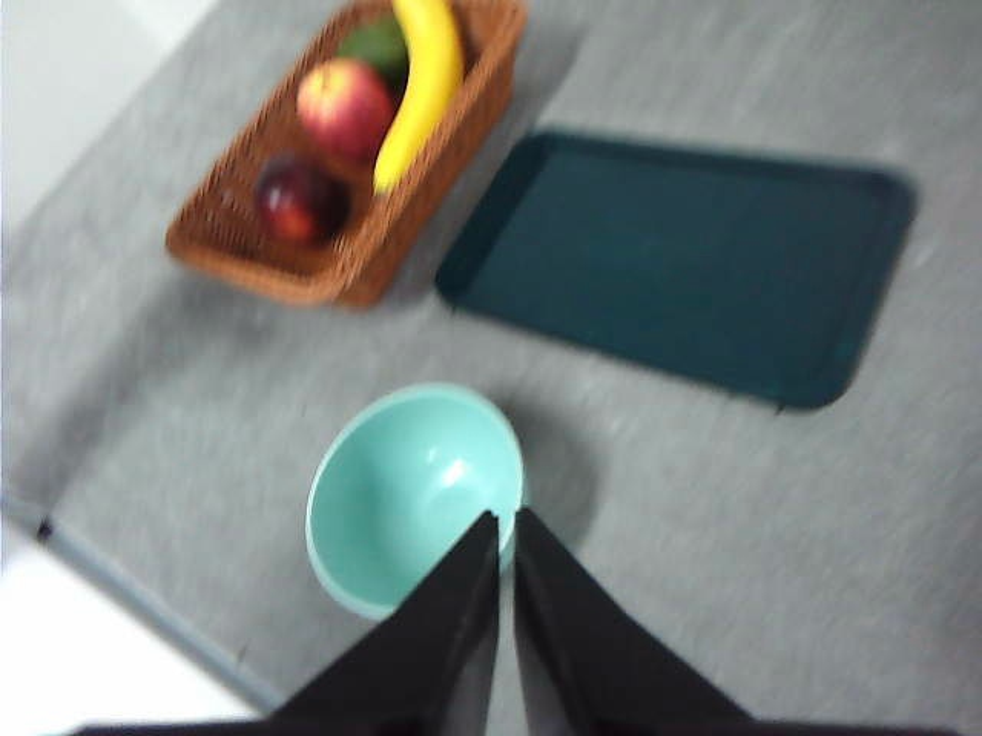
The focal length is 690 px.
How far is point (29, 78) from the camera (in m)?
0.708
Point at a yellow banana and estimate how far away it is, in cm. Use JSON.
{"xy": [418, 85], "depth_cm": 51.3}
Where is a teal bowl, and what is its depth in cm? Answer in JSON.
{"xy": [411, 494], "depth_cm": 39.8}
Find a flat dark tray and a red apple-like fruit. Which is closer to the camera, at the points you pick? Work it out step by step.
Flat dark tray: pixel (683, 261), depth ≈ 42.0 cm
Red apple-like fruit: pixel (346, 108), depth ≈ 51.7 cm
Compare the depths: 42.0 < 51.7
Closer to the camera: flat dark tray
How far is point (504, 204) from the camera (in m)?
0.497
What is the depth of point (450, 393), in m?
0.363
